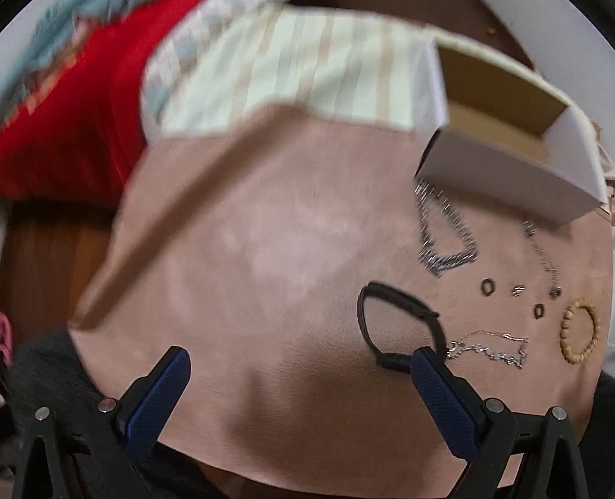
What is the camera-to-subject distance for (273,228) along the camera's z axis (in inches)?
6.76

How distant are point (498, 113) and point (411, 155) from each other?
0.430 ft

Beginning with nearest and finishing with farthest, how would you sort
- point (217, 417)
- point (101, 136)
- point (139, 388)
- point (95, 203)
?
point (139, 388) → point (217, 417) → point (101, 136) → point (95, 203)

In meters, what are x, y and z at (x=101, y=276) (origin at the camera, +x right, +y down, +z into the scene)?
(-0.155, 0.017, 0.157)

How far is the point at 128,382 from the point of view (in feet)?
0.488

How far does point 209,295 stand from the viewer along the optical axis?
0.163 meters

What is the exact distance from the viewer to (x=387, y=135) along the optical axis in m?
0.186

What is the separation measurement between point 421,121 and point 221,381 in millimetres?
244

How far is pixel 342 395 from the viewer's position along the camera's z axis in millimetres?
143

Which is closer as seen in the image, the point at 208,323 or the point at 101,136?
the point at 208,323

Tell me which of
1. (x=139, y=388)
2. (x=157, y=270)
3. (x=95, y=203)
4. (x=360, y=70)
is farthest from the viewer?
(x=95, y=203)

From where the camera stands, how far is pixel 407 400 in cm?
13.9

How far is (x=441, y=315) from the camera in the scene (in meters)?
0.151

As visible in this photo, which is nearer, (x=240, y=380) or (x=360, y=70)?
(x=240, y=380)

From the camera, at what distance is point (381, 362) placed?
144 mm

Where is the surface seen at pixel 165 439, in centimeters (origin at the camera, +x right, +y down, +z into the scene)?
(-10.3, 13.6, 13.7)

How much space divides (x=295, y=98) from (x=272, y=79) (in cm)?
4.1

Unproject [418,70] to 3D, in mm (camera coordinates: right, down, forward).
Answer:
(109, -178, 203)

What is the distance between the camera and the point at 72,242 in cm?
65.5

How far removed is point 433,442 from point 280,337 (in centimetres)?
12.7

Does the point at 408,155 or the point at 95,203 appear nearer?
the point at 408,155

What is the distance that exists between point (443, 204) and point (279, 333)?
141 millimetres

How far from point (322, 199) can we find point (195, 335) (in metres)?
0.123
